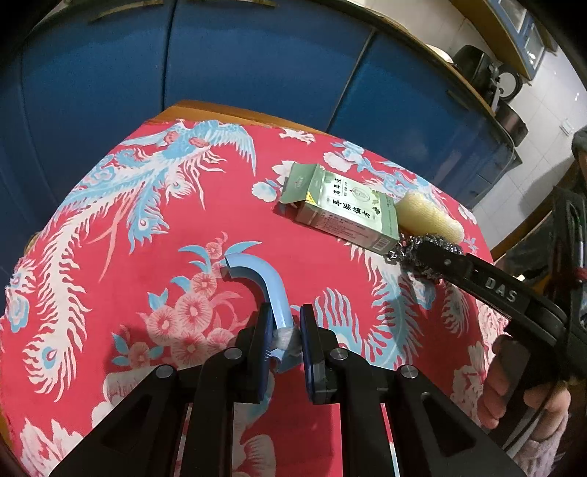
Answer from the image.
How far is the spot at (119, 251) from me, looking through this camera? 12.8 centimetres
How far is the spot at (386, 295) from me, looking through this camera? 17.0 centimetres
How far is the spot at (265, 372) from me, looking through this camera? 7.7 centimetres
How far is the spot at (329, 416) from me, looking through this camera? 10.9 centimetres
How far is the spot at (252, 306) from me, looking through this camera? 13.8 centimetres
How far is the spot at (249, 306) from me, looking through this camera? 13.7 centimetres
